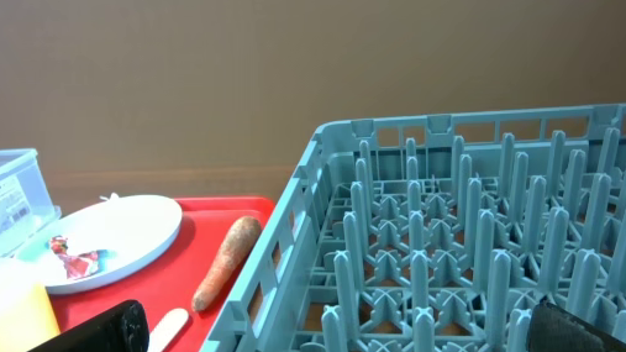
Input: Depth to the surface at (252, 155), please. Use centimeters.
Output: 67.2 centimeters.
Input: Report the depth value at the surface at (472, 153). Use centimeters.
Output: 48.5 centimeters.
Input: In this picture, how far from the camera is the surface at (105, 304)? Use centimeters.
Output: 40.5 centimeters.
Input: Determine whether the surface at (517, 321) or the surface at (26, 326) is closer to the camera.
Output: The surface at (517, 321).
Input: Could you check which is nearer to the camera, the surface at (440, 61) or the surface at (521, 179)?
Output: The surface at (521, 179).
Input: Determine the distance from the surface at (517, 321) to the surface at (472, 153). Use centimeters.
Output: 31.0 centimeters.
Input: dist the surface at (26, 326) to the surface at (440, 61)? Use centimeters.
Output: 53.1 centimeters.
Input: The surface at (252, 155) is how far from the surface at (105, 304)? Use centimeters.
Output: 32.9 centimeters.
